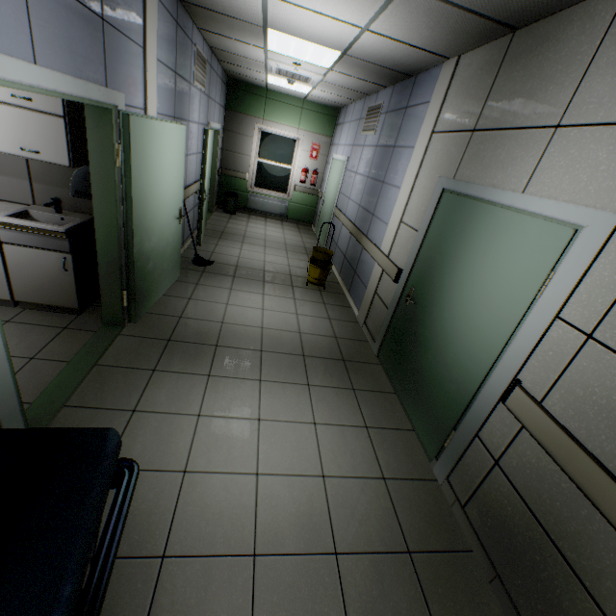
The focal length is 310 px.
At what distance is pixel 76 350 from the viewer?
2.90 meters

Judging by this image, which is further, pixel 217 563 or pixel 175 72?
pixel 175 72

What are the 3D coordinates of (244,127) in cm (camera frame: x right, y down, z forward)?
(-173, -495, 845)

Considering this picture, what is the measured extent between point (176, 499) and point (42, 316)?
8.44 feet

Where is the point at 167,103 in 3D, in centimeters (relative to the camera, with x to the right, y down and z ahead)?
(-169, -246, 371)

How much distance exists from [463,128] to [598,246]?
1899 millimetres

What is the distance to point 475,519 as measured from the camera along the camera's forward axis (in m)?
2.13

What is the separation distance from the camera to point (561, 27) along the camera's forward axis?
2037mm

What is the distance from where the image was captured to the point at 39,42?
1.62m

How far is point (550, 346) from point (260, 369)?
245cm

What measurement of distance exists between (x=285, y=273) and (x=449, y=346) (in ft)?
12.2

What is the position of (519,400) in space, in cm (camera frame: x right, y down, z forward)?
(130, 57, 189)

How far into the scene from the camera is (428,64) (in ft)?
11.6

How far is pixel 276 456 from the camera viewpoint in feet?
7.86

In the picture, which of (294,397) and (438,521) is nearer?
(438,521)

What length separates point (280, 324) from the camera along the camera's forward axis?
163 inches

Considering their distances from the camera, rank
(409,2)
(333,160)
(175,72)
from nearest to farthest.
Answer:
(409,2) → (175,72) → (333,160)

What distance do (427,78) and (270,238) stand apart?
4772mm

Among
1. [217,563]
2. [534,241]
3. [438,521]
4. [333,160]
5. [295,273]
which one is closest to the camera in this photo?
[217,563]

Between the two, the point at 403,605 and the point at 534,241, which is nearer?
the point at 403,605

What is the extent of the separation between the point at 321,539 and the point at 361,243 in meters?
4.05

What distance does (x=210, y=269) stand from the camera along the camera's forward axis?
525cm

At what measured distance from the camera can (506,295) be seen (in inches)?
84.2
